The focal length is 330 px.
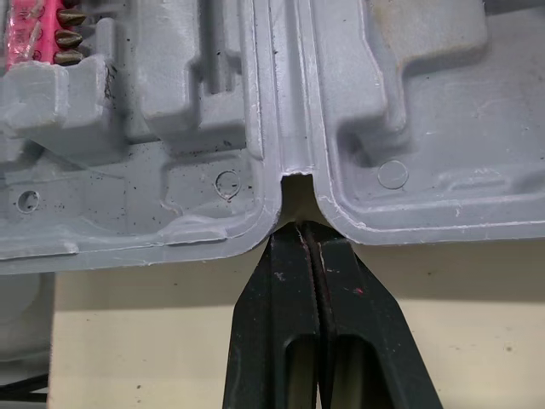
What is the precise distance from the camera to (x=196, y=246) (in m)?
0.08

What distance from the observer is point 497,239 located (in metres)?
0.07

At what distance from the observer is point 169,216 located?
0.10 metres

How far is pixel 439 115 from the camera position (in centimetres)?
9.4

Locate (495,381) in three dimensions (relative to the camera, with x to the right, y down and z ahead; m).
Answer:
(0.059, 0.047, 0.087)

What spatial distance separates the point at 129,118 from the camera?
0.10 metres

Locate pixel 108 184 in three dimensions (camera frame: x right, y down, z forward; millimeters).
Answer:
(-52, -6, 105)

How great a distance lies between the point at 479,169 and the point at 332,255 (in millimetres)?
48

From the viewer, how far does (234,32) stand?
95mm

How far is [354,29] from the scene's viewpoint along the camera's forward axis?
0.300ft

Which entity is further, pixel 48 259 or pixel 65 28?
pixel 65 28

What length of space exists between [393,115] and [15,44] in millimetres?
120

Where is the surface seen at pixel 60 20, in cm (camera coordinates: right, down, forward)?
(-7.1, -6.2, 11.0)

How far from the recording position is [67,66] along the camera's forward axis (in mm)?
104

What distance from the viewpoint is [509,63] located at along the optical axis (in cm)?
9.4

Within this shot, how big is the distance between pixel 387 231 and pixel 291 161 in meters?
0.03

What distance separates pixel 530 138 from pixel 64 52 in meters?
0.14

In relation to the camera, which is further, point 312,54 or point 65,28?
point 65,28

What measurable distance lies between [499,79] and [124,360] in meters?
0.14

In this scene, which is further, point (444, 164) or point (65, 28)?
point (65, 28)

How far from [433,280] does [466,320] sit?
0.01 metres
